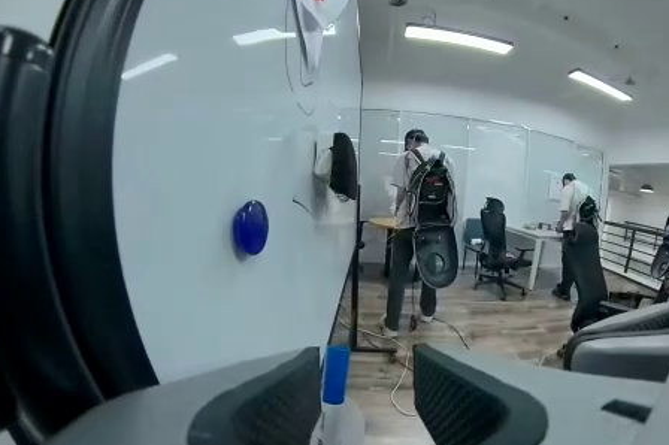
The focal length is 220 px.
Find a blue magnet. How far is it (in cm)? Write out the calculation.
Location: (250, 226)
Endpoints: (250, 200), (250, 256)
Span in pixels = 256 - 200 = 56 px
Actual span ≈ 2.8 cm
Depth = focal length · actual span / span in pixels = 220 · 2.8 / 56 = 11.0 cm
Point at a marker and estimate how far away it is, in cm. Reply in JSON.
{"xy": [333, 439], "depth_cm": 12.3}
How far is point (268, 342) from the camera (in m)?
0.14
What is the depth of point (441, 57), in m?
2.69
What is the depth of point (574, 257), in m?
1.23
